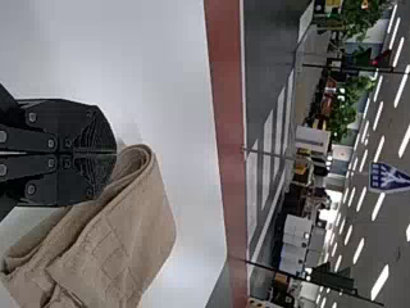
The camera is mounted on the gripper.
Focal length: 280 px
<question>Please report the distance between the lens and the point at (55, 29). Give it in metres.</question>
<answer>0.25 m</answer>
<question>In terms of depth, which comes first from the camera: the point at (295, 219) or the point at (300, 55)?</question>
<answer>the point at (300, 55)</answer>
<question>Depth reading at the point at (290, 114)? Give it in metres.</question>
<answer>6.90 m</answer>
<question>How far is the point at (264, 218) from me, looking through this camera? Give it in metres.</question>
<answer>6.42 m</answer>
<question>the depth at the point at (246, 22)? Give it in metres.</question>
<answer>3.12 m</answer>
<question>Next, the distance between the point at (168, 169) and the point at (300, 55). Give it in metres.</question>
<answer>6.63 m</answer>
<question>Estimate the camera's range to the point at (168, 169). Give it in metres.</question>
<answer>0.48 m</answer>
